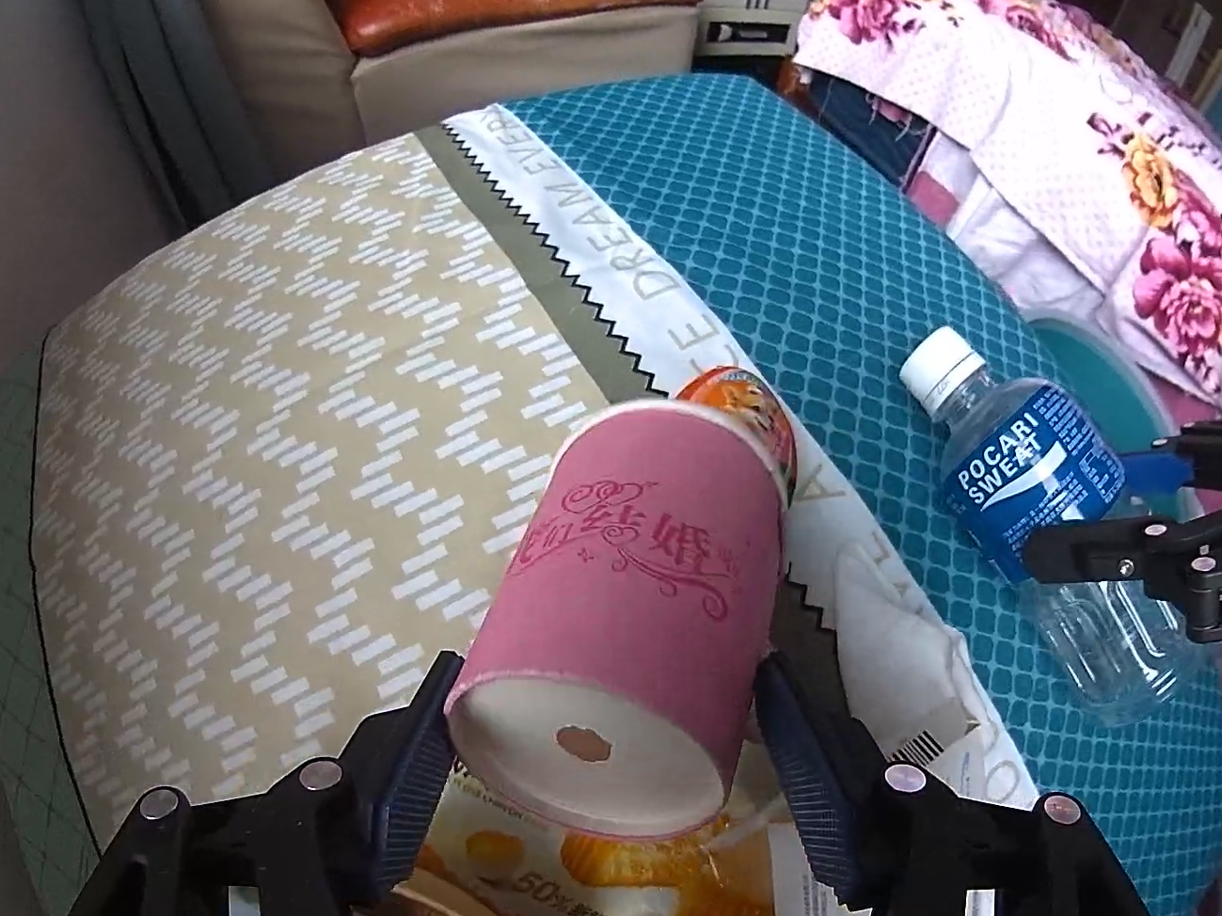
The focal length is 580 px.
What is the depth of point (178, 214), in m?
0.655
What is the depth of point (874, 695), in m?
0.172
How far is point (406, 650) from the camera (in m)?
0.177
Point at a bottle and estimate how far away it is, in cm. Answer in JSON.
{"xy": [1031, 475], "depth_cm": 15.7}
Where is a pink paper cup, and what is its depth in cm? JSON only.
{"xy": [626, 588], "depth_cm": 10.4}
